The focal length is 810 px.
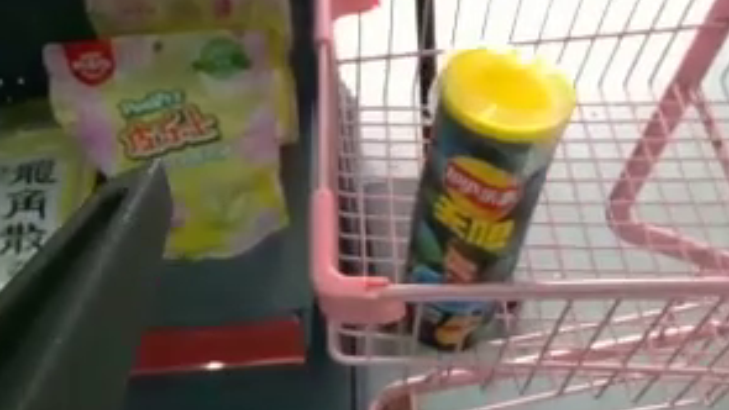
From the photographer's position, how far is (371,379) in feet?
3.601

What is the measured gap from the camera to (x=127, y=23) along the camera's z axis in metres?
0.700

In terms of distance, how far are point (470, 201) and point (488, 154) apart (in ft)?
0.123

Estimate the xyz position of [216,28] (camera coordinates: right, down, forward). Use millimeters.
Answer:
(-125, -150, 703)

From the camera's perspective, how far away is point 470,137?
1.300ft

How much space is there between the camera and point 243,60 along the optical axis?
0.626m

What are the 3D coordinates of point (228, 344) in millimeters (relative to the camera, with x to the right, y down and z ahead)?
(-113, 118, 689)

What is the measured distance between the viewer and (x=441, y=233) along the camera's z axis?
45.9cm

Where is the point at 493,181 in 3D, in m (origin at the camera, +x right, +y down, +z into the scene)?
(0.066, -0.012, 0.411)

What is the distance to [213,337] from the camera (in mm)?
686

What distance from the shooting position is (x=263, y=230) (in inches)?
28.45

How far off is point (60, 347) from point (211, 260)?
64.5 cm

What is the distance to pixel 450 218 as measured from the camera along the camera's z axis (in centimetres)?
44.7

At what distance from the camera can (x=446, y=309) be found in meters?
0.501
